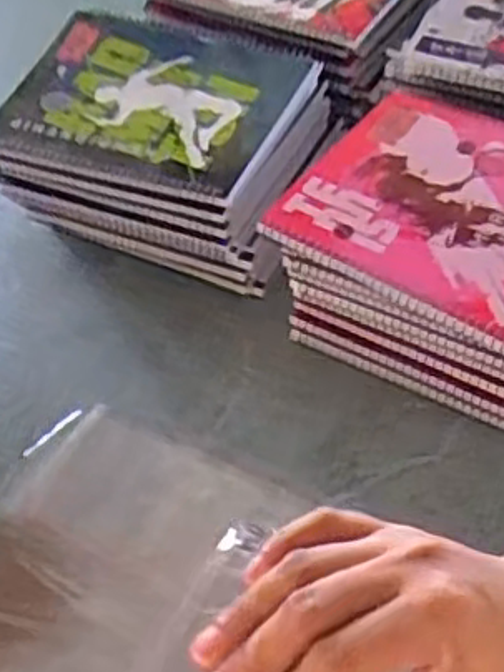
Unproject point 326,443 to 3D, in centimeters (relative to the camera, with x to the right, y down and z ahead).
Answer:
(4.8, 6.9, 59.3)

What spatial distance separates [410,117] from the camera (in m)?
0.626

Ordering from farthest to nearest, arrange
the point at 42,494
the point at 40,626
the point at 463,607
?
1. the point at 42,494
2. the point at 40,626
3. the point at 463,607

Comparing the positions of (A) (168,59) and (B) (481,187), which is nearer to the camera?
(B) (481,187)

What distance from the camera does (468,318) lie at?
515mm

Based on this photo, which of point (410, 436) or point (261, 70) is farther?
point (261, 70)

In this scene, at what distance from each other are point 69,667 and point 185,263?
294 mm

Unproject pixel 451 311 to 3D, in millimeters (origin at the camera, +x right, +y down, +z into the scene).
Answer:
(112, -14, 521)

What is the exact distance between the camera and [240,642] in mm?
293

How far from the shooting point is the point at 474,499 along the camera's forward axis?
21.63 inches

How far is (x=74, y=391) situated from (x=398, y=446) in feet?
0.740

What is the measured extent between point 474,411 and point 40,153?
1.120 feet

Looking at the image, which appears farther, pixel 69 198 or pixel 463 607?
pixel 69 198

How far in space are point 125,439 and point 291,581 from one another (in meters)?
0.329

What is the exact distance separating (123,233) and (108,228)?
0.011 metres

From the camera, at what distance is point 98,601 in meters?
0.545

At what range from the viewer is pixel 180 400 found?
63.3 centimetres

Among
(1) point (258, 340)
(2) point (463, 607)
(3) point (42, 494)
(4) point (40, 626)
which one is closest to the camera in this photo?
(2) point (463, 607)

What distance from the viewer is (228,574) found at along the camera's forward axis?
1.767 ft

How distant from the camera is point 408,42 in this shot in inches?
27.13

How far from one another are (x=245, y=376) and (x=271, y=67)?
0.223m

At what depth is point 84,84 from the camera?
709 mm

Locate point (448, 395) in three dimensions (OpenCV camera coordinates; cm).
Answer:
(12.6, 3.7, 58.9)
